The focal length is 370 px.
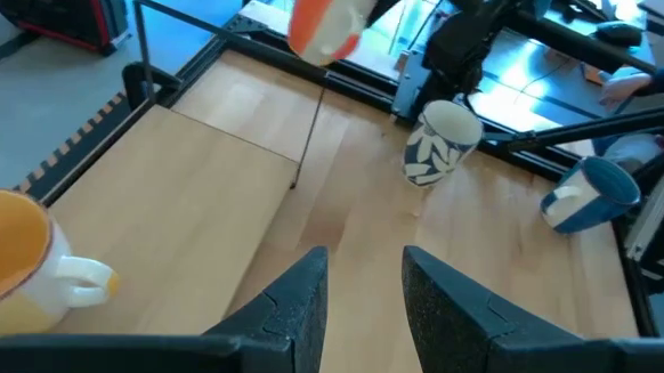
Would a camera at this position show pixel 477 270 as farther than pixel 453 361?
Yes

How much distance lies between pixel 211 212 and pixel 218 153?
0.270 ft

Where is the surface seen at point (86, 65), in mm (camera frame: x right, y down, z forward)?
(-1100, -541, 1642)

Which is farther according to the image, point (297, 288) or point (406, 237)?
point (406, 237)

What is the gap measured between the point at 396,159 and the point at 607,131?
0.315m

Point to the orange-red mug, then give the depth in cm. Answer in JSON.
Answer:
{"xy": [325, 18], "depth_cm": 39.7}

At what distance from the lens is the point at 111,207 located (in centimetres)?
36.1

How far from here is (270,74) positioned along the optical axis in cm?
61.7

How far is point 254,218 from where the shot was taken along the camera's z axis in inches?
15.55

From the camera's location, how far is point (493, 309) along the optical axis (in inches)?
2.64

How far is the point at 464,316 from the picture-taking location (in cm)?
6.6

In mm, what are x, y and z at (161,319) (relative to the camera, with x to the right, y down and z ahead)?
(-147, 115, 313)

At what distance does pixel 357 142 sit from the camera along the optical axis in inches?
22.64

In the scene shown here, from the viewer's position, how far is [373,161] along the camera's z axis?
21.97 inches

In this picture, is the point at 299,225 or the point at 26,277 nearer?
the point at 26,277

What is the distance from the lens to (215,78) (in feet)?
1.889

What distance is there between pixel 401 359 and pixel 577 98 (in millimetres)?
2927

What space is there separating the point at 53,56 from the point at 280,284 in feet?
6.768
